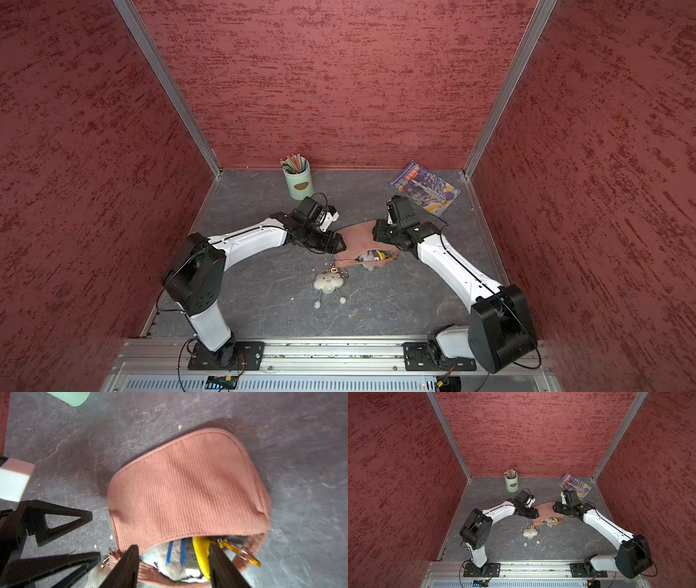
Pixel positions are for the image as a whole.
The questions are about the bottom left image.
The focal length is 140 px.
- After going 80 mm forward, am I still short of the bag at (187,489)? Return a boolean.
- true
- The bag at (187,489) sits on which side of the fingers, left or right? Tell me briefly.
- The side of the gripper that the bag at (187,489) is on is the right.
